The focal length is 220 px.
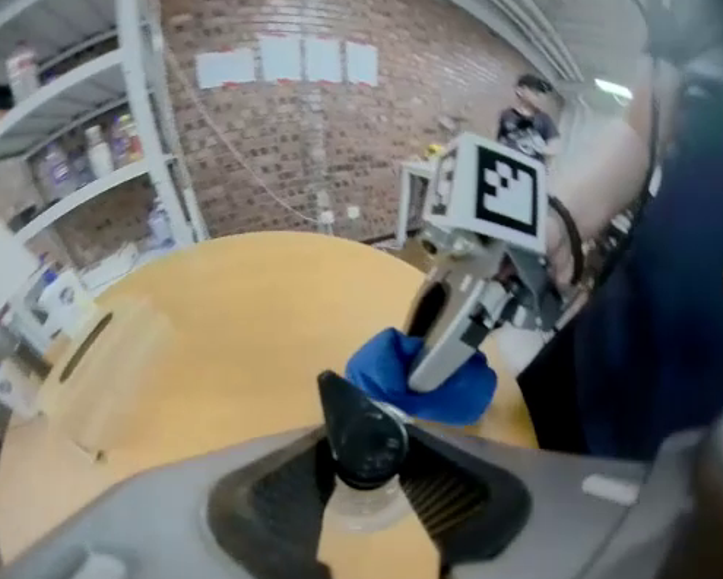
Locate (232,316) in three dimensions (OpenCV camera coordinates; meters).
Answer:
(-0.214, 0.041, 0.333)

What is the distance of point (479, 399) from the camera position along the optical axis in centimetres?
16.6

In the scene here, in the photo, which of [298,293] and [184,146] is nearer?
[298,293]

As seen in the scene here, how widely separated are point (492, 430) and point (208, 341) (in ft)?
1.335

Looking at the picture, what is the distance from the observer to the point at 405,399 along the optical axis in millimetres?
164

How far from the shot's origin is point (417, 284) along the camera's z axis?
0.413 m

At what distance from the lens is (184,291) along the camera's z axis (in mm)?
385

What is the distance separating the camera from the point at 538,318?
16.0 centimetres

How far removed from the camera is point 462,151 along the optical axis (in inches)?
4.82

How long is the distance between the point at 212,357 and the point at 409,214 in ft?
6.878

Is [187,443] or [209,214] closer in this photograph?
[187,443]

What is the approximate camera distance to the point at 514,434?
19.4cm

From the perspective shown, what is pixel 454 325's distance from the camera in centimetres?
14.7

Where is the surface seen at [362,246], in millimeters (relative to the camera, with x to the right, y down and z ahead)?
(4, -104, 530)

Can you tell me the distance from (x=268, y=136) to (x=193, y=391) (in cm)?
149.4

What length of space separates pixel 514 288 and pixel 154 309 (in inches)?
17.60

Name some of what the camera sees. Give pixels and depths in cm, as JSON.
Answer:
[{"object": "cloth", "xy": [396, 375], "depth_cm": 16.1}]

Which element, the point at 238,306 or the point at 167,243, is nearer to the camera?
the point at 238,306
